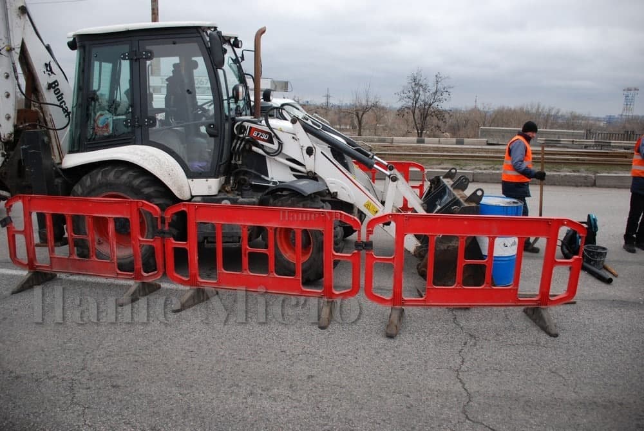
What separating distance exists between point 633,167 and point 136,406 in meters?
7.25

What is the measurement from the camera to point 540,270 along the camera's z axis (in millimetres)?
6074

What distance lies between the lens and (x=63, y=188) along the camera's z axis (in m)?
5.92

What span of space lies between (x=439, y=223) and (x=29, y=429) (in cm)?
346

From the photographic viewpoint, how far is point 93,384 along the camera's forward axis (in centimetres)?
344

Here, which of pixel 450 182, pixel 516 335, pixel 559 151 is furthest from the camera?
pixel 559 151

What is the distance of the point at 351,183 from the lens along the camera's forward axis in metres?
5.58

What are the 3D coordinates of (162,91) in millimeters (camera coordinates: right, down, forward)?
(-1856, -1448, 5484)

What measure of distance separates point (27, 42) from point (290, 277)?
15.1 feet

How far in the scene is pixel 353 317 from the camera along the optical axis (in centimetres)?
457

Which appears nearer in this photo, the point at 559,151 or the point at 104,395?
the point at 104,395

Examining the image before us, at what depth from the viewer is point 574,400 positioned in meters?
3.32

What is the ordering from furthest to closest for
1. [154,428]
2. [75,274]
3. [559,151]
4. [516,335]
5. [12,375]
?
[559,151] → [75,274] → [516,335] → [12,375] → [154,428]

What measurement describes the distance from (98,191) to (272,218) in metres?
2.40

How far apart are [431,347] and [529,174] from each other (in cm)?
366

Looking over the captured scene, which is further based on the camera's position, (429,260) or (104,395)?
(429,260)

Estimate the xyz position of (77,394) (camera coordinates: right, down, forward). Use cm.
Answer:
(-173, 126, 333)

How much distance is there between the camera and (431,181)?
271 inches

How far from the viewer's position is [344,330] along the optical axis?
4.33 metres

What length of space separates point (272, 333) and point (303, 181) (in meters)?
1.87

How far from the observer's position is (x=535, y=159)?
16.1 meters

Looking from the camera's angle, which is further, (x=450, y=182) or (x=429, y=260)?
(x=450, y=182)

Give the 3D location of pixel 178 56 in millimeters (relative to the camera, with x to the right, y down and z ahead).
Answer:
(-1633, -1805, 5344)
